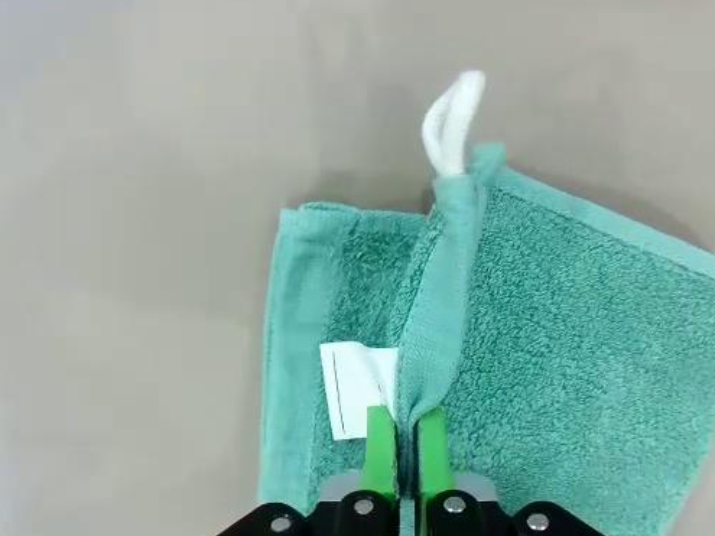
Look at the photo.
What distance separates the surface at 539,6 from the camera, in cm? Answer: ~16.1 cm
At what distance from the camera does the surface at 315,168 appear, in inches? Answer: ~7.0 in
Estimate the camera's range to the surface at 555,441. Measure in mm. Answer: ~161 mm
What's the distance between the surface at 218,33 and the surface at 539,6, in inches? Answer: ~4.4 in
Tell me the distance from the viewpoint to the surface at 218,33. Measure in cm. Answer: ~17.0 cm
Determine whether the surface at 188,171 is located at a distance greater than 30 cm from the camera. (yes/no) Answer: No
